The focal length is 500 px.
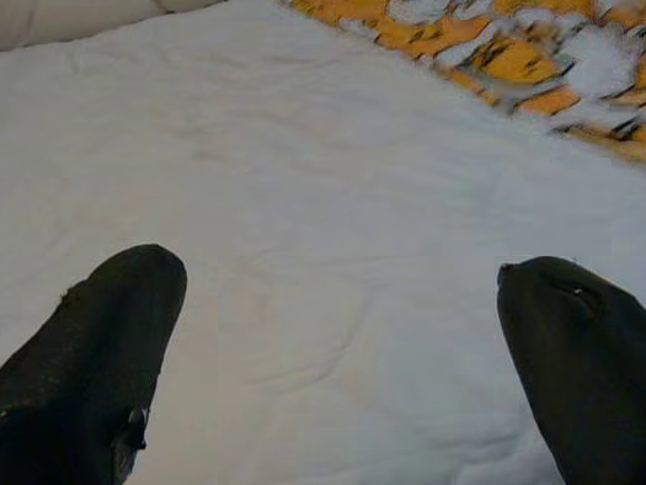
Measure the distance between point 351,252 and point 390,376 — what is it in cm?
12.1

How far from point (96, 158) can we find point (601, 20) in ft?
2.332

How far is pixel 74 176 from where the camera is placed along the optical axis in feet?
1.900

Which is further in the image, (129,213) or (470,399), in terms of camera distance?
(129,213)

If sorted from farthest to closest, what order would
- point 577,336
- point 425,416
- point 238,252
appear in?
point 238,252 > point 425,416 > point 577,336

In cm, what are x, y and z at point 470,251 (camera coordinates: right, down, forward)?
(12.2, 0.8, 42.2)

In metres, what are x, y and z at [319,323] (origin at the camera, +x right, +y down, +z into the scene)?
(-0.003, 0.060, 0.375)

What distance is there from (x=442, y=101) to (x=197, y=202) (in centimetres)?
33.1

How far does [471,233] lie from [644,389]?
384mm

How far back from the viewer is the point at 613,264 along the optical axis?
1.325ft

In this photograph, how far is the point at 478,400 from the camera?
1.114 ft

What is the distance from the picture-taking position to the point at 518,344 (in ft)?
0.312

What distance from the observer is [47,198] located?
0.543 metres

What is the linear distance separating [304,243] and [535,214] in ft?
0.671

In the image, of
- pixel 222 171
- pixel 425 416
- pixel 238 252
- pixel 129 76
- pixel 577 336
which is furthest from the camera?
pixel 129 76

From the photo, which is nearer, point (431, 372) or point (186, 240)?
point (431, 372)

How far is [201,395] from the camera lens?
1.094 feet

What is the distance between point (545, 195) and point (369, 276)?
190 millimetres

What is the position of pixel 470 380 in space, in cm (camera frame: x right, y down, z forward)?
(10.0, 9.3, 34.5)

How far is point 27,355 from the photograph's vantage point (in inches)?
2.50

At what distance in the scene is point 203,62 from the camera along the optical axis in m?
0.847

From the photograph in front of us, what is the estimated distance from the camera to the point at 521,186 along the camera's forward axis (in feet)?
1.581

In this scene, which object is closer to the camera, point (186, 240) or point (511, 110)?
point (186, 240)
